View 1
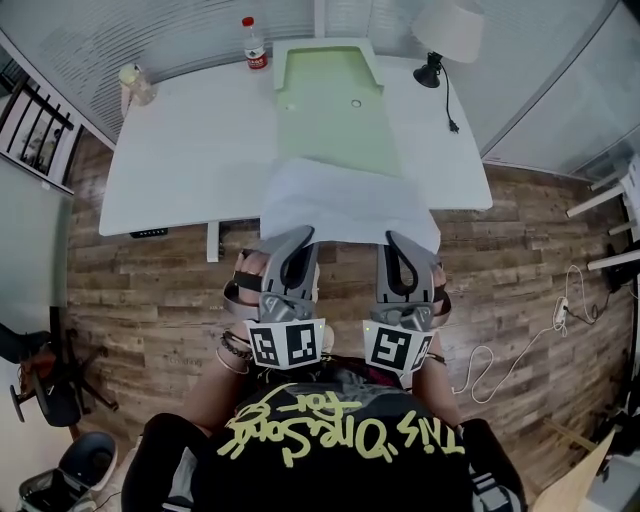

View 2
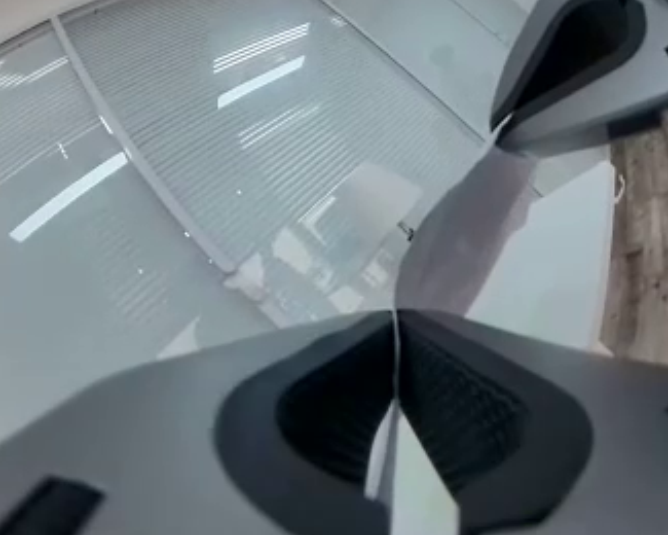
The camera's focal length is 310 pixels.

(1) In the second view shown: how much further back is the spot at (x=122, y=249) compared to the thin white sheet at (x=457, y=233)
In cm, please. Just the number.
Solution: 56.9
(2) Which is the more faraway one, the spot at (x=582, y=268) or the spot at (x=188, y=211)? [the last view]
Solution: spot at (x=188, y=211)
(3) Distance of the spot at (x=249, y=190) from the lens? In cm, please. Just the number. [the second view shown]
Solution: 81.0
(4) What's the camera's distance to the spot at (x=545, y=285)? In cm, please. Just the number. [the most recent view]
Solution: 37.5
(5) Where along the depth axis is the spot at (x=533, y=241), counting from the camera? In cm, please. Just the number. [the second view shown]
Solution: 46.6
